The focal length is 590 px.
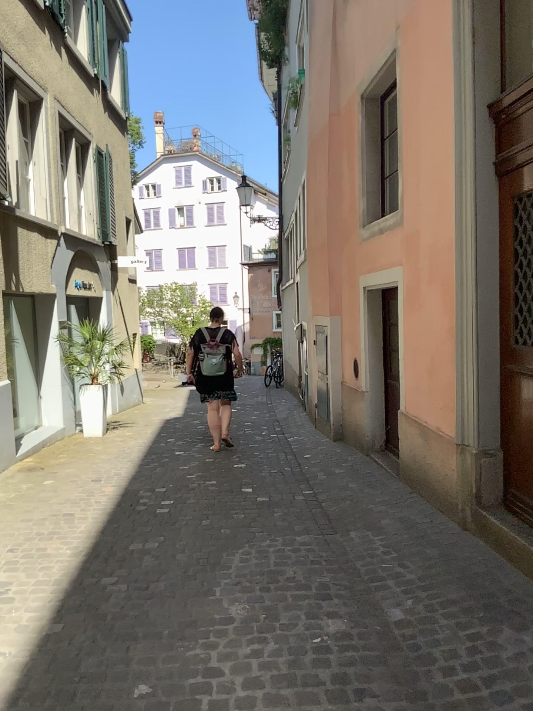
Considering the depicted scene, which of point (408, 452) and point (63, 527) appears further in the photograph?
point (408, 452)

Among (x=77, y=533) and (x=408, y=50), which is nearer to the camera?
(x=77, y=533)

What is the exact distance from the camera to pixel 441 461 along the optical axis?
12.8 ft

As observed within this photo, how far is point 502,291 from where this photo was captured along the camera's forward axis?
3.35 meters

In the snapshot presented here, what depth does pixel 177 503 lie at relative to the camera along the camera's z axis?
15.1 ft

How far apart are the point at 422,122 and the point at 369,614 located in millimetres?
3180

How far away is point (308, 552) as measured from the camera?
3.52 meters

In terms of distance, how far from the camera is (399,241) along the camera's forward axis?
4.65 meters

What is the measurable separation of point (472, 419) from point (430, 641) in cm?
144

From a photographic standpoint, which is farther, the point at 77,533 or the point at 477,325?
the point at 77,533

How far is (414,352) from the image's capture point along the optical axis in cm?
441

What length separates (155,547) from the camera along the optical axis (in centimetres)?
364

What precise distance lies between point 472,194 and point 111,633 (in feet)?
9.74

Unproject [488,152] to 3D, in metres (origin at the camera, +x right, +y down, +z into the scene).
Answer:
(1.25, -1.14, 3.35)

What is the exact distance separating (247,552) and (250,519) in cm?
64

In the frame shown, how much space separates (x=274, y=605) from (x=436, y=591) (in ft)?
2.58

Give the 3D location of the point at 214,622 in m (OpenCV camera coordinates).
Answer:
(-0.25, 1.22, 2.69)

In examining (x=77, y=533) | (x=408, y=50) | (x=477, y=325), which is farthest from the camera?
(x=408, y=50)

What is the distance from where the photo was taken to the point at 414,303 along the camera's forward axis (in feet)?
14.3

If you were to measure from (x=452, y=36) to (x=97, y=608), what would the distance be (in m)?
3.61

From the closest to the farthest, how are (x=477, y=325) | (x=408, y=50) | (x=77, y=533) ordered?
(x=477, y=325) < (x=77, y=533) < (x=408, y=50)

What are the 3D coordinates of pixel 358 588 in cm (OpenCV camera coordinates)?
(46, 119, 300)

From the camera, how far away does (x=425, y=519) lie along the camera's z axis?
152 inches
